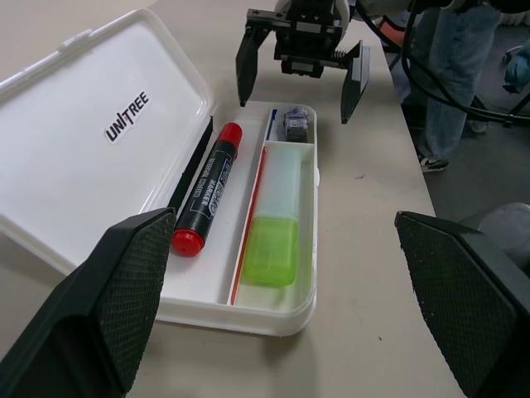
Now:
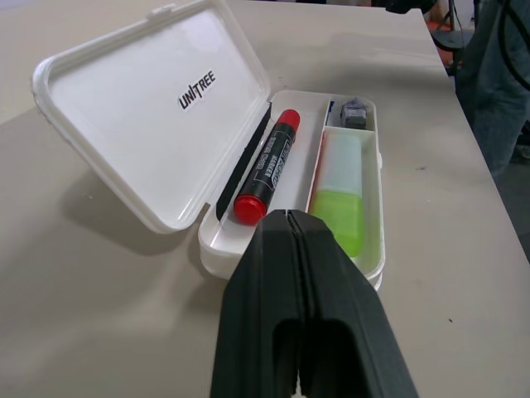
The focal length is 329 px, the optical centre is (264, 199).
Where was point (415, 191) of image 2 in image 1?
[353, 204]
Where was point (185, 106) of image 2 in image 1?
[113, 137]
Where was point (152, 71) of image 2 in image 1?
[72, 106]
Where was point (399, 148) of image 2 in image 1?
[340, 157]
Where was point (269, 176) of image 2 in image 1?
[206, 204]
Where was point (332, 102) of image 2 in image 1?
[275, 110]
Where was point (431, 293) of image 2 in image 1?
[363, 313]
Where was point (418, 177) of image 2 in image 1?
[357, 188]
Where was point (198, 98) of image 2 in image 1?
[129, 125]
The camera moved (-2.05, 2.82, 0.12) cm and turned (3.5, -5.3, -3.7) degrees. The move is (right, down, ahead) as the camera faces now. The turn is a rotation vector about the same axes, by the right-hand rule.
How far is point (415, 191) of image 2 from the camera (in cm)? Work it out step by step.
Match in image 1: (353, 204)
Lens distortion: small
Corrected for the turn = (353, 204) rotated by (-3.5, 5.3, 3.7) degrees = (386, 232)
Disparity in y = 232 − 191 = 41 px
Pixels from centre = 232 − 199 = 33 px
Depth = (focal length × move down − pixels from centre × move ahead) / disparity = (329 × 2.82 − 33 × 0.12) / 41 = (927.78 − 3.96) / 41 = 923.82 / 41 = 22.5 cm
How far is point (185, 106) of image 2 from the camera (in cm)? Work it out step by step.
Match in image 1: (113, 137)
Lens distortion: small
Corrected for the turn = (113, 137) rotated by (-3.5, 5.3, 3.7) degrees = (153, 151)
Disparity in y = 151 − 106 = 45 px
Pixels from centre = 151 − 199 = -48 px
Depth = (focal length × move down − pixels from centre × move ahead) / disparity = (329 × 2.82 − (-48) × 0.12) / 45 = (927.78 − (-5.76)) / 45 = 933.54 / 45 = 20.7 cm
